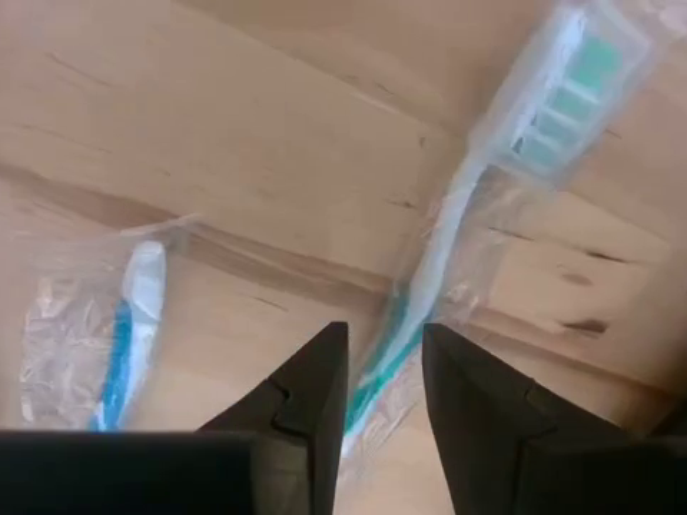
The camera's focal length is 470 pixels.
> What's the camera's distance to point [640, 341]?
About 15.6cm.
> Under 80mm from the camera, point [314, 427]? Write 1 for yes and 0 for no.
1
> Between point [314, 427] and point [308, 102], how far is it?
About 7.4cm.
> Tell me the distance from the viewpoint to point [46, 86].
About 10.0cm.
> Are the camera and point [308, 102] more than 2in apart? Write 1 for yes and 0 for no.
1
